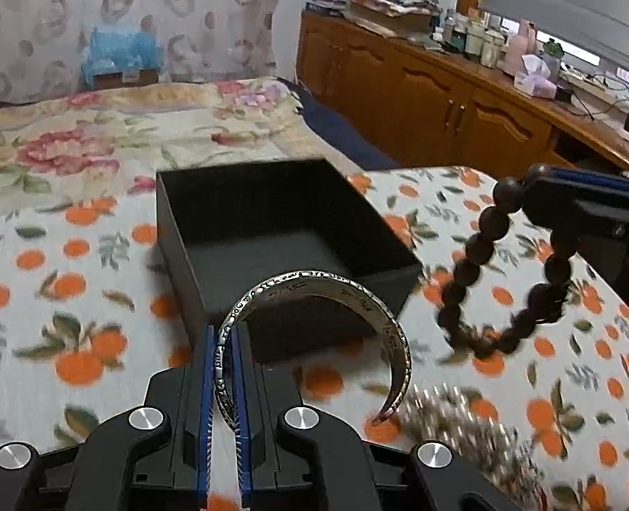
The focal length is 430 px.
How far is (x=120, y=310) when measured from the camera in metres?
0.237

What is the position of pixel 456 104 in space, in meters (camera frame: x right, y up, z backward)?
(0.547, 0.540, -1.457)

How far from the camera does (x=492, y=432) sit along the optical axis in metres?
0.202

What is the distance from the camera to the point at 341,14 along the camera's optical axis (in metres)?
1.908

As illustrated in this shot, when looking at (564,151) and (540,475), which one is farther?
(564,151)

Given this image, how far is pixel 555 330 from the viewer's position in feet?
1.012

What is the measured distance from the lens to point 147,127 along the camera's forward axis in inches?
43.00

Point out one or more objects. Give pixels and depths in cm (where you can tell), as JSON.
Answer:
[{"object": "black box", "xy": [244, 168], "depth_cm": 28.7}, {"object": "silver cuff", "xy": [313, 275]}]

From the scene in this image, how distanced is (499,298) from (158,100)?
1207 millimetres

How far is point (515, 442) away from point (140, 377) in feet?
0.733

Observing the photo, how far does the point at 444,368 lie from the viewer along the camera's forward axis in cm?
25.9

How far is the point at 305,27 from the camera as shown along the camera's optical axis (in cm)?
210.3

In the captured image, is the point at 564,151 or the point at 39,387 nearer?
the point at 39,387

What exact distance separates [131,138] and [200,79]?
1.119 metres

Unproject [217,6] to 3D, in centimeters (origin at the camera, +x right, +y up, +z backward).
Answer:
(-42.7, 122.1, -179.7)

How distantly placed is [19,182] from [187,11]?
1421 millimetres

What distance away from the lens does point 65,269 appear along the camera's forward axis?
9.83 inches

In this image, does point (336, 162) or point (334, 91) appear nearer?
point (336, 162)
